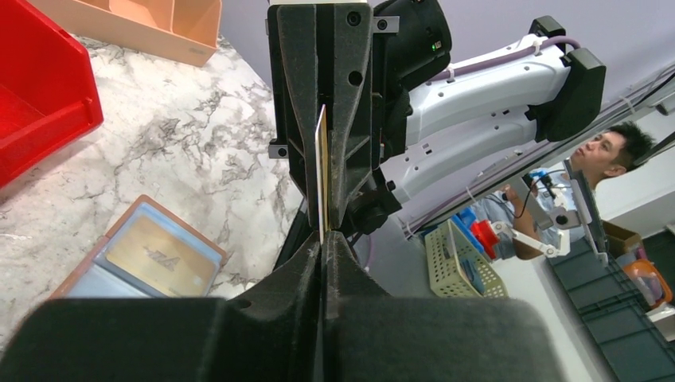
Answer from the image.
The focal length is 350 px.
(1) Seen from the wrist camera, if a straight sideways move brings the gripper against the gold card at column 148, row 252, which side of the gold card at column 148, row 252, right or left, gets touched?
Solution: Right.
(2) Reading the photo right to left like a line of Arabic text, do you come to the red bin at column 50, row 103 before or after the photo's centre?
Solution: After.
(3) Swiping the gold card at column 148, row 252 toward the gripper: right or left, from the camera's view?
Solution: Right.
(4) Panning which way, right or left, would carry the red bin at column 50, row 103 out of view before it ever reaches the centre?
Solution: Right.
